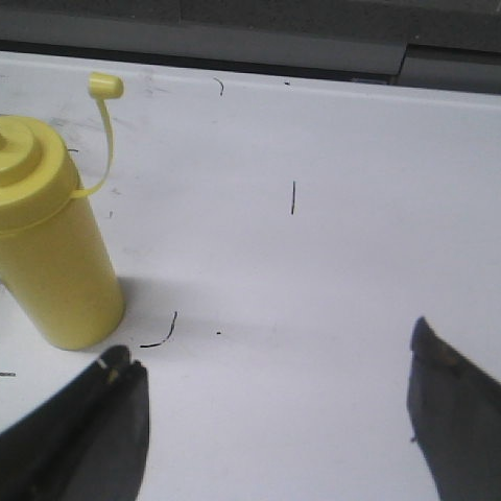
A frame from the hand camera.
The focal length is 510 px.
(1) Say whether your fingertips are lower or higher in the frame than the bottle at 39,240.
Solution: lower
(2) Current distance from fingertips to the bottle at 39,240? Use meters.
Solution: ~0.183m
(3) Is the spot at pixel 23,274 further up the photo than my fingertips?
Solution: yes
